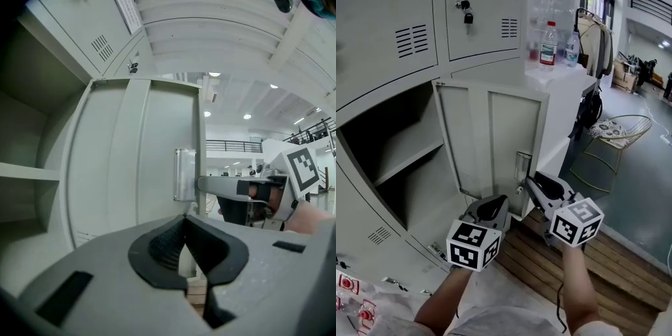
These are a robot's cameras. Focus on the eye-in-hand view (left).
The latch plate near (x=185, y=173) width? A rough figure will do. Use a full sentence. The latch plate near (x=185, y=173) has a width of 4cm.
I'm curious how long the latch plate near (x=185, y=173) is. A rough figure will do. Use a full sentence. Along its longest axis, the latch plate near (x=185, y=173) measures 10cm.
